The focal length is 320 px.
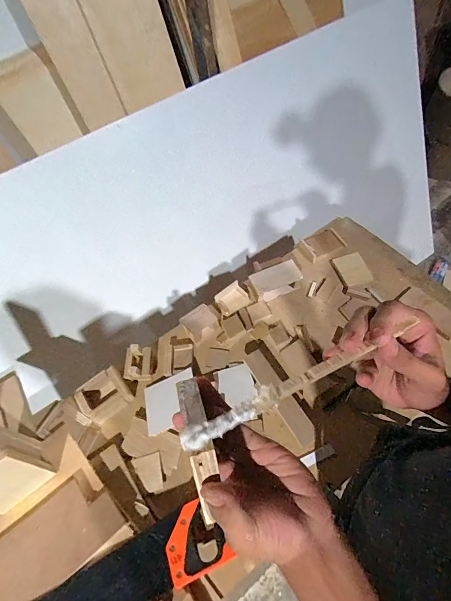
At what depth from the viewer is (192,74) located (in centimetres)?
111.7

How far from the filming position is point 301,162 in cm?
143.6

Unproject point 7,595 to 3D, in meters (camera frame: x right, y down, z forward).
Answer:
(-0.360, 0.488, 0.547)

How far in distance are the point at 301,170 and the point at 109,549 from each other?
1462 mm

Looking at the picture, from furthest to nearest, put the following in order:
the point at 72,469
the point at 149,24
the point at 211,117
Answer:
the point at 211,117 > the point at 149,24 > the point at 72,469

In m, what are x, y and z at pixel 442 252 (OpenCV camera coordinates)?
(1.209, -0.268, 1.766)

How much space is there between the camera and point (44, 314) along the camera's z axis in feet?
3.450

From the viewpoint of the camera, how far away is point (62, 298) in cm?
106.2

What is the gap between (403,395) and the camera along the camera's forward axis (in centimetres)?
30.7

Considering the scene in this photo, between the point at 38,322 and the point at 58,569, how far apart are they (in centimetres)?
69.4

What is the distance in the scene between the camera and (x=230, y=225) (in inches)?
51.95

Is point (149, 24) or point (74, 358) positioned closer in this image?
point (149, 24)

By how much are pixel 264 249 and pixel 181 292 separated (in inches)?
14.90

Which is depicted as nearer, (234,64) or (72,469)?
(72,469)

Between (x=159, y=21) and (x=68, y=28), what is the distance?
0.230 metres

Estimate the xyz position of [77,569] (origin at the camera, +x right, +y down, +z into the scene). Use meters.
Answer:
(-0.255, 0.464, 0.567)

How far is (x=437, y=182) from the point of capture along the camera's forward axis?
1.947 metres

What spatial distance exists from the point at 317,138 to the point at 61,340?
134.8 centimetres

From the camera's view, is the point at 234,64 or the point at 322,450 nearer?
the point at 322,450

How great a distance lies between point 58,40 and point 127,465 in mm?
1054

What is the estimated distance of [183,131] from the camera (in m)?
1.101

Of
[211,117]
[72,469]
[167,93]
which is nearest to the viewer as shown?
[72,469]

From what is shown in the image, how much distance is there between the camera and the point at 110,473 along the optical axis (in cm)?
67.7
